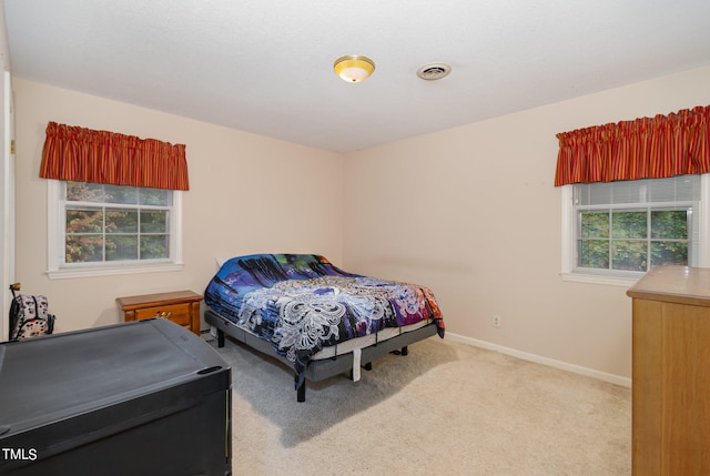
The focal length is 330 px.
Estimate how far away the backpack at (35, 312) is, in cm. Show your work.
Edge pixels: (18, 283), (18, 340)
Physical span ~ 36.7 cm
Span in pixels = 340 - 283 = 57 px
Depth = focal length * physical span / span in pixels = 330 * 36.7 / 57 = 212.5 cm
